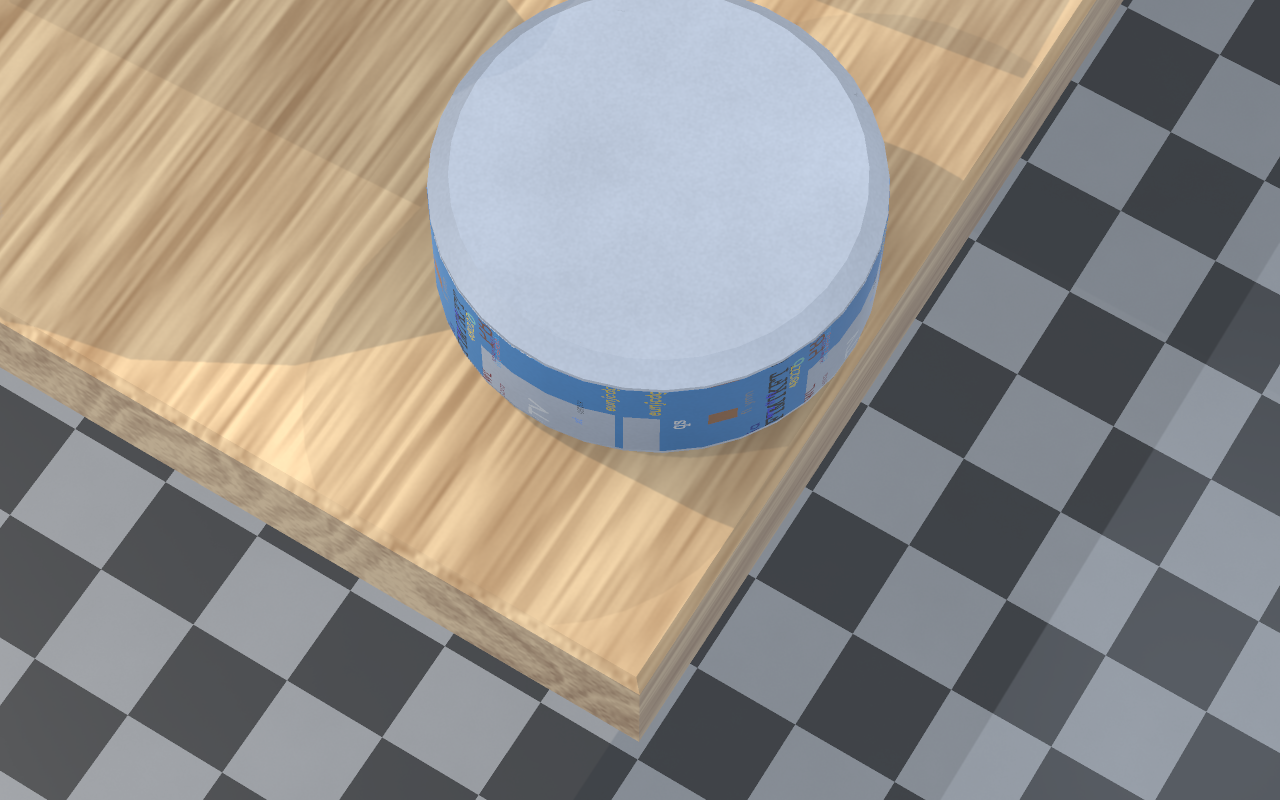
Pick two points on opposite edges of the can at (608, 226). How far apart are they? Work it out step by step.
Actual span ≈ 8.3 cm
Edges: (430, 226), (886, 226)
Span in the image = 886 - 430 = 456 px
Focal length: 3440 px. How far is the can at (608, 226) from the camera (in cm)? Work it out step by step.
Distance = focal length × actual span / span in the image = 3440 × 8.3 / 456 = 62.6 cm
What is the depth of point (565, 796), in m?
1.354
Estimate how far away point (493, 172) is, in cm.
62.8
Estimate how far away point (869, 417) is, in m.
1.425
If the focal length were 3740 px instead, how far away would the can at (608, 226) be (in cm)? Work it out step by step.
Distance = focal length × actual span / span in the image = 3740 × 8.3 / 456 = 68.1 cm
